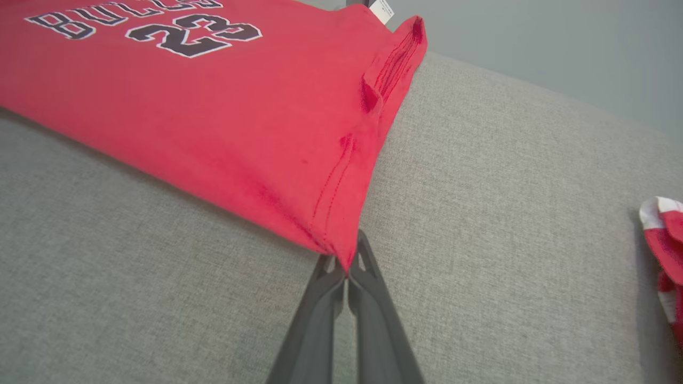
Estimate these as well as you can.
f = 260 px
Can you estimate how far the surface at 583,300 is from the surface at 320,96? Measure in millimetres.
202 mm

Compared with the surface at 320,96, is the surface at 145,256 farther from the camera?
No

How much more distant than the surface at 260,361 is the surface at 583,300? Measure in millimetres.
28 mm

From the camera's point of view, which is nearer: the surface at 550,290 or the surface at 412,86?
The surface at 550,290

In this image, is the surface at 606,345 over 290 mm away from the camera?
No

